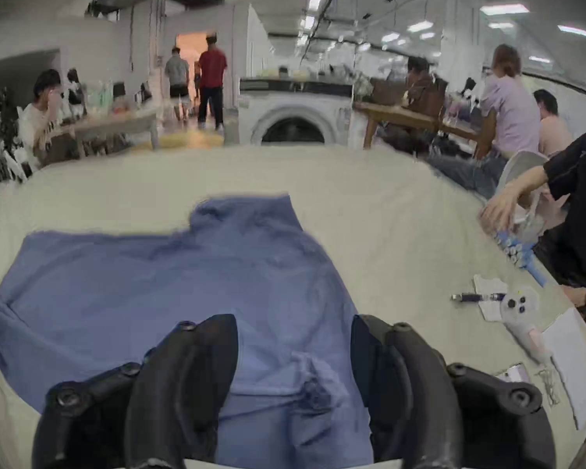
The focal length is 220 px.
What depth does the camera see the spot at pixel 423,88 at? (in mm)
908 millimeters.
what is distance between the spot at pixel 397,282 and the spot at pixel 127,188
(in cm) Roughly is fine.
65 centimeters.
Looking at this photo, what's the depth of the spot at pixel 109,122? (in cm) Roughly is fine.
68 centimeters.
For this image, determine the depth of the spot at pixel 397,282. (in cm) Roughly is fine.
28 centimeters.
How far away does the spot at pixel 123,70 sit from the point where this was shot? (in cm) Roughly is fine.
333 centimeters.
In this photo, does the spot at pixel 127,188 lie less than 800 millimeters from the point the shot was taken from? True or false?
True.
